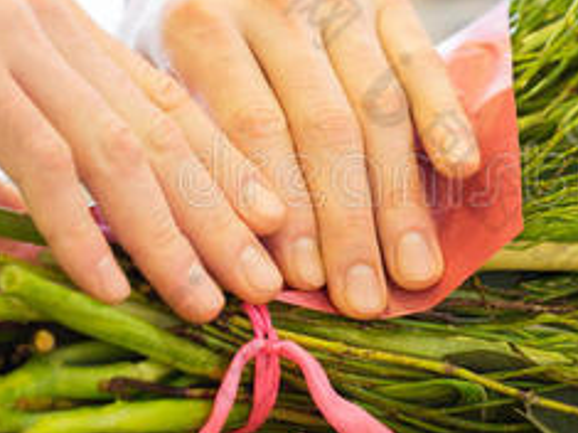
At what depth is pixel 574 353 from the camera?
541 millimetres

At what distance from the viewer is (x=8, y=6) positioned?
0.52 m

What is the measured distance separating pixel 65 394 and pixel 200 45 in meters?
0.17

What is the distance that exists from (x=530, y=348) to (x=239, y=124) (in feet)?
0.49

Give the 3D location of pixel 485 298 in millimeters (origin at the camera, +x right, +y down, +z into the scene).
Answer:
(80, 34, 560)

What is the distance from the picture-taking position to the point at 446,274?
0.54 meters

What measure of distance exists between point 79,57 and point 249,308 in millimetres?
118

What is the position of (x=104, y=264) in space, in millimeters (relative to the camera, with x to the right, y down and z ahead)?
(-66, 17, 515)

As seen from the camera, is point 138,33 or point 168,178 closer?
point 168,178

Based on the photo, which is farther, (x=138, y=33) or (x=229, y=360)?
(x=138, y=33)

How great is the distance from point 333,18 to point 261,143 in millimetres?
77

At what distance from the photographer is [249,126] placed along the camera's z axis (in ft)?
1.88

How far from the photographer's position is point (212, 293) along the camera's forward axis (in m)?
0.52

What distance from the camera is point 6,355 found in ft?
1.76

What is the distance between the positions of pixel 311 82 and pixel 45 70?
0.11 metres

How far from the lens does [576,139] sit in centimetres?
58

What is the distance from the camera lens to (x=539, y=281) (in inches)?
22.3

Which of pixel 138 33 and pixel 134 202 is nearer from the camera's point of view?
pixel 134 202

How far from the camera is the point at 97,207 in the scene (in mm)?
570

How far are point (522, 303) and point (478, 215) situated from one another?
4cm

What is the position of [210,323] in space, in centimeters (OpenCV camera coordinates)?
(-3, 4, 54)
